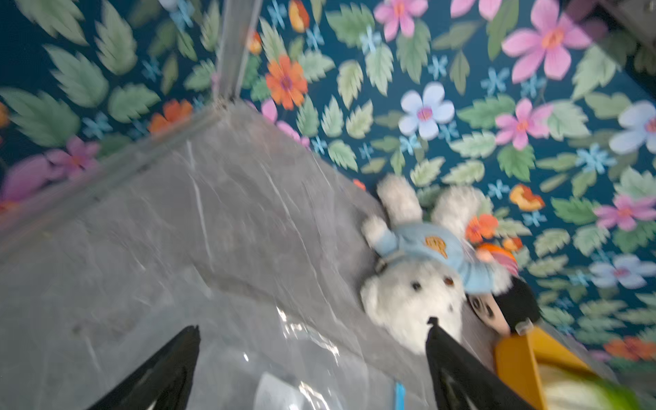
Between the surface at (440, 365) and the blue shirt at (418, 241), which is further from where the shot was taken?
The blue shirt at (418, 241) is further away.
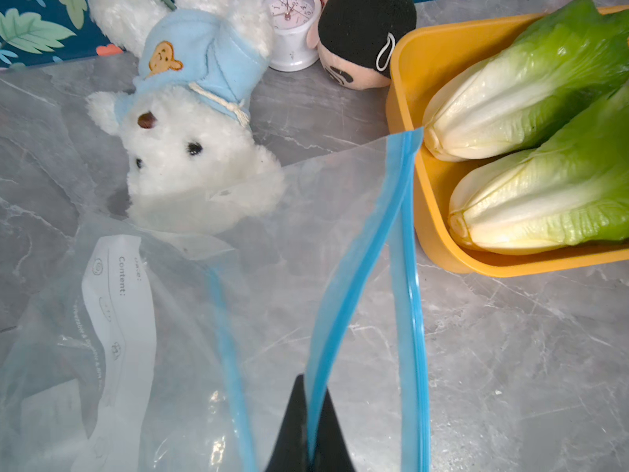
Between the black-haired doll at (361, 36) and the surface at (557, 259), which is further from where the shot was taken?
The black-haired doll at (361, 36) is further away.
